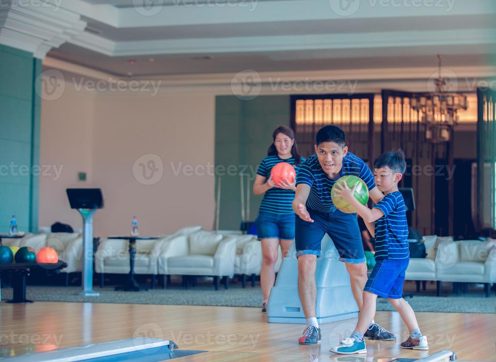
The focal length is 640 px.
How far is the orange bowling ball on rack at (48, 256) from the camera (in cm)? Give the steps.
Edges: (36, 255), (58, 255)
Actual size ≈ 22.2 cm
Size in the image = 58 - 36 = 22 px
Distance from the camera = focal length * actual size / size in the image = 640 * 22.2 / 22 = 645.8 cm
